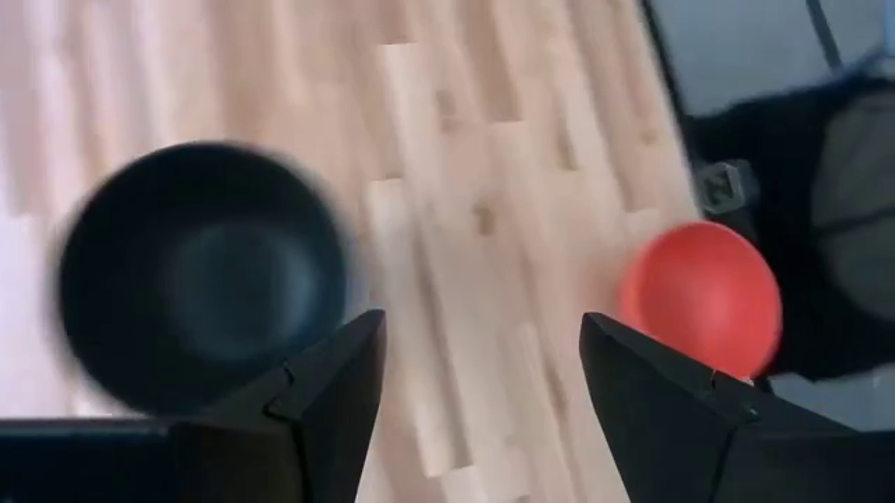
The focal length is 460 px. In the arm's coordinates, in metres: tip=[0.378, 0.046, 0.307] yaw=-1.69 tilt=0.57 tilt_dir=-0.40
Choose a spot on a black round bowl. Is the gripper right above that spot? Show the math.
Black round bowl: pixel (196, 273)
Spot straight below the gripper: (403, 344)
Offset right in the image ≈ -0.166 m
Offset up in the image ≈ 0.055 m
Image right, in the arm's axes = (cos(yaw), sin(yaw)) = (cos(-1.69), sin(-1.69)) = (-0.119, -0.993)
Image up, in the arm's axes = (-sin(yaw), cos(yaw)) = (0.993, -0.119)
Move = offset right × image right + offset up × image up = -0.166 × (-0.119, -0.993) + 0.055 × (0.993, -0.119) = (0.074, 0.158) m
Goal = tip + move = (0.378, 0.046) + (0.074, 0.158) = (0.452, 0.204) m
Distance to move = √(0.074² + 0.158²) = 0.174 m
Lined up (within 0.02 m)? 0.174 ≥ 0.02, so no
